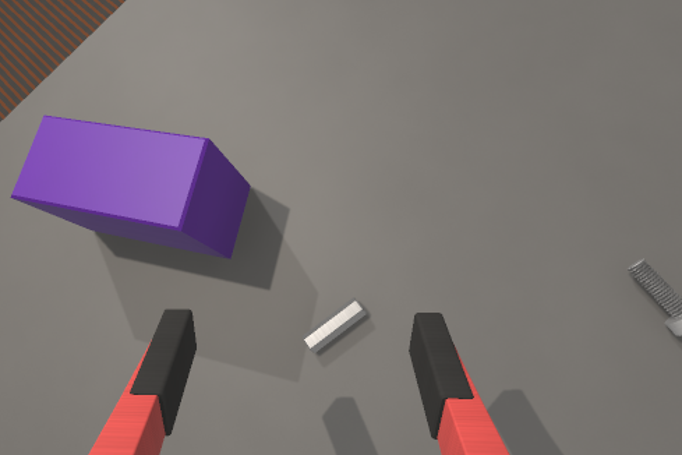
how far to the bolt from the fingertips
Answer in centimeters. 15.5 cm
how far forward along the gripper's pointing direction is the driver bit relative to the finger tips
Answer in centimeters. 5.6 cm
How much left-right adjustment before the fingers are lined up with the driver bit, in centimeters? 1.3 cm to the right
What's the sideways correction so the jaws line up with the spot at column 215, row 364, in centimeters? 4.4 cm to the left
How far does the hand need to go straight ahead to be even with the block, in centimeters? 6.8 cm
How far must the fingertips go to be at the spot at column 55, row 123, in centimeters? 15.2 cm
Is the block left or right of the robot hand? left
